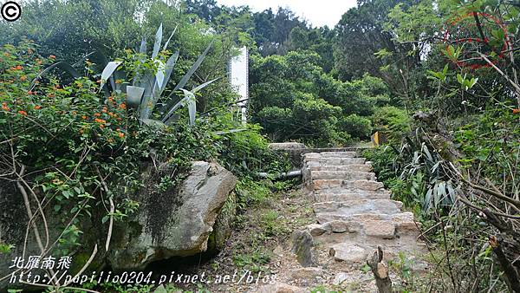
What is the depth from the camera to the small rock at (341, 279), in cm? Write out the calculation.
Edge pixels: (332, 283), (347, 273)
Physical span parallel to the image plane ≈ 11.2 cm
Apparent span = √((347 - 332)² + (283 - 273)²) = 18 px
Focal length ≈ 340 px
Distance = focal length × physical span / apparent span = 340 × 11.2 / 18 = 211.6 cm
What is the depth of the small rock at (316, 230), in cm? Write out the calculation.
Edge pixels: (307, 229), (326, 229)
Physical span parallel to the image plane ≈ 15.5 cm
Apparent span = 326 - 307 = 19 px
Distance = focal length × physical span / apparent span = 340 × 15.5 / 19 = 277.4 cm
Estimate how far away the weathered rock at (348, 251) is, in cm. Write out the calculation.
Edge pixels: (329, 250), (367, 254)
Physical span parallel to the image plane ≈ 27.8 cm
Apparent span = √((367 - 329)² + (254 - 250)²) = 38 px
Distance = focal length × physical span / apparent span = 340 × 27.8 / 38 = 248.7 cm
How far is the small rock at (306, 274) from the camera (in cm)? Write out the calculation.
Edge pixels: (291, 273), (323, 273)
Physical span parallel to the image plane ≈ 20.8 cm
Apparent span = 323 - 291 = 32 px
Distance = focal length × physical span / apparent span = 340 × 20.8 / 32 = 221.0 cm
